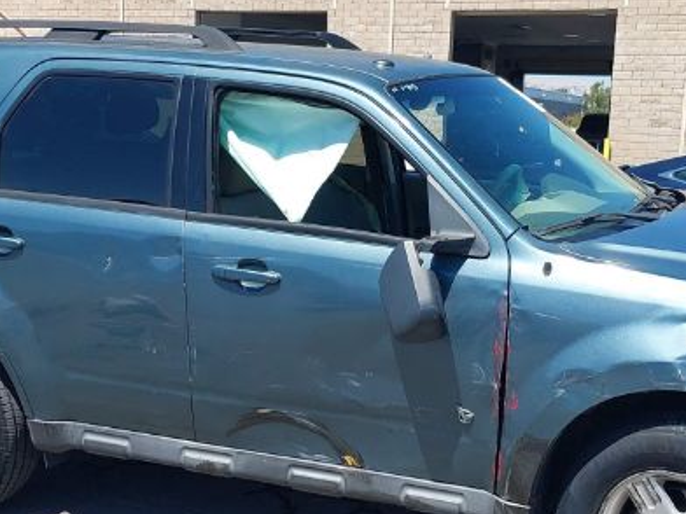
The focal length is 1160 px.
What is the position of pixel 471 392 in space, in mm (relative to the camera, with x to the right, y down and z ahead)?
(430, 453, 3865)

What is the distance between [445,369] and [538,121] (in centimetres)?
152

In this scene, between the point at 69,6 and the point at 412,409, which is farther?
the point at 69,6

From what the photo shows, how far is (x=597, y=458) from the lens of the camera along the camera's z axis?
12.2 ft

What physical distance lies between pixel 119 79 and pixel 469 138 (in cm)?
141

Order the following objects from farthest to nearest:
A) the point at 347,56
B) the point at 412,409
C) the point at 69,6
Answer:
1. the point at 69,6
2. the point at 347,56
3. the point at 412,409

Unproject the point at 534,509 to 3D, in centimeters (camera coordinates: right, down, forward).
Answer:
(64, 85, 386)

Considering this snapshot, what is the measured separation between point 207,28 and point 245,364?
1.50 meters

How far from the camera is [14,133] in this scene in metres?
4.81

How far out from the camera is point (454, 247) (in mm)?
3855

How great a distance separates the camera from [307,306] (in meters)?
4.09

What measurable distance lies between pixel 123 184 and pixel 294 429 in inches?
46.2

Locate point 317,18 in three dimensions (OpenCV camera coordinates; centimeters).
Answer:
(-50, -484, 2368)

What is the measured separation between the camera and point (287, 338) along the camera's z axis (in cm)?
414

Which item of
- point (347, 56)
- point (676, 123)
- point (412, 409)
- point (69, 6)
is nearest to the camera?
point (412, 409)

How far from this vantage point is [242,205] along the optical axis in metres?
4.32

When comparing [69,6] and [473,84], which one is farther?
[69,6]

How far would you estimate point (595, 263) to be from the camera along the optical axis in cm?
372

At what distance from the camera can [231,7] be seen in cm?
2334

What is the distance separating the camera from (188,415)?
14.4ft

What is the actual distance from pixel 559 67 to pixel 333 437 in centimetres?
2946

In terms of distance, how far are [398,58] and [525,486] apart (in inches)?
76.2

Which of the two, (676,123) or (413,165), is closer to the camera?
(413,165)
